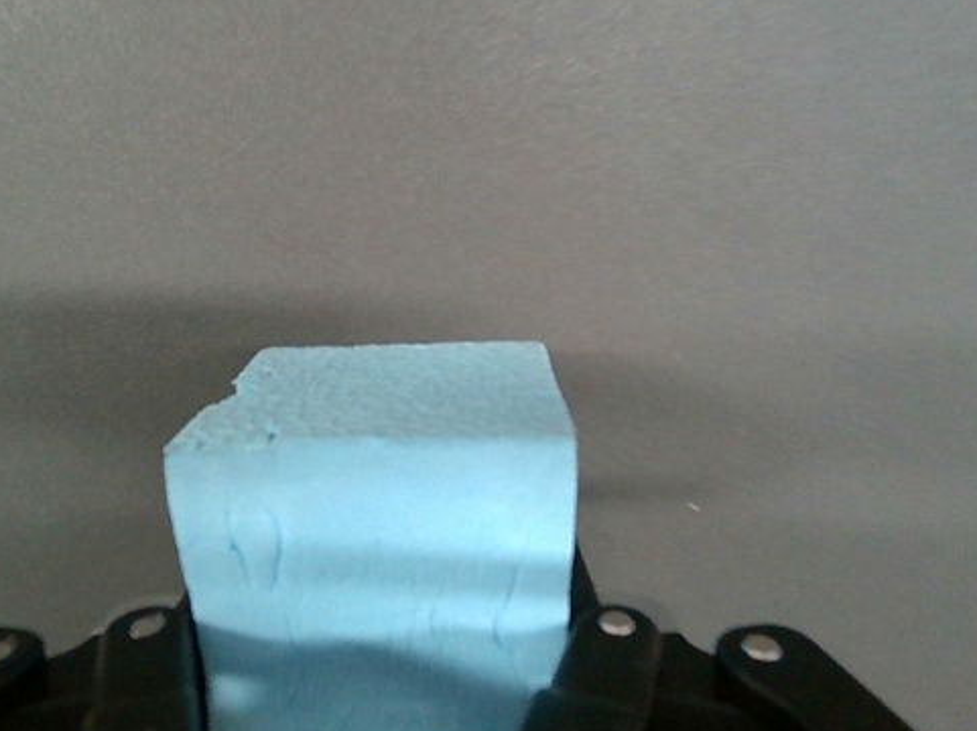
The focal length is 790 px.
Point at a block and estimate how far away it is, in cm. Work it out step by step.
Pixel: (372, 502)
Endpoints: (181, 557), (571, 557)
Size in pixels = 571 − 181 = 390 px
Actual size ≈ 5.6 cm
Distance = focal length × actual size ÷ size in pixels = 790 × 5.6 ÷ 390 = 11.3 cm
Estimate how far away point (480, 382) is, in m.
0.14
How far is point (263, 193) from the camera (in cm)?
18.7
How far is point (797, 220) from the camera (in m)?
0.19
